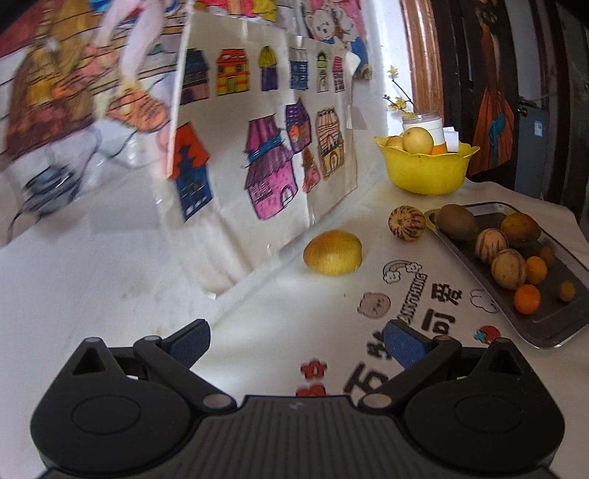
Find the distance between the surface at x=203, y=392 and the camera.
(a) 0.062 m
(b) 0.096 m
(a)
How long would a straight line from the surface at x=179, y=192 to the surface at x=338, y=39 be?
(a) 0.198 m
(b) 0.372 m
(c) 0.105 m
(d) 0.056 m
(b)
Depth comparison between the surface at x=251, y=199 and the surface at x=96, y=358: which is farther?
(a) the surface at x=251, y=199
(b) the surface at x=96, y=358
(a)
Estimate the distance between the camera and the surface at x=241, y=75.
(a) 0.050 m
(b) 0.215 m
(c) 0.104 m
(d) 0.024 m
(b)
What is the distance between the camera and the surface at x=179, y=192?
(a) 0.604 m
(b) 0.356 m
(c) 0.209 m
(c)
